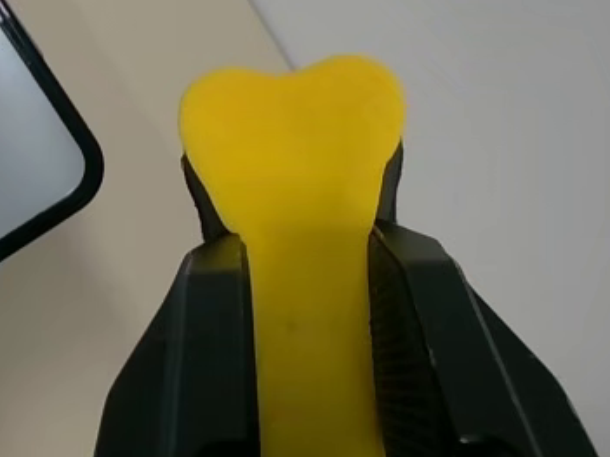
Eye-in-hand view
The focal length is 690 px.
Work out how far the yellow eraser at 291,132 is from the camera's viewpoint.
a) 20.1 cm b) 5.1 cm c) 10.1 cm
c) 10.1 cm
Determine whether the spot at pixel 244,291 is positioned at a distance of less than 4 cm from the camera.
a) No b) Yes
a) No
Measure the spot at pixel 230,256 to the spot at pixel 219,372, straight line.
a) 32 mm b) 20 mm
b) 20 mm
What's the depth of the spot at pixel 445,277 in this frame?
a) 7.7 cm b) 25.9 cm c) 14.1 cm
a) 7.7 cm
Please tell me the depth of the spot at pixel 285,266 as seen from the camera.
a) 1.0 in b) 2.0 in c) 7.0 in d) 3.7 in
d) 3.7 in
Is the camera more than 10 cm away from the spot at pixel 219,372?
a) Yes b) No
b) No
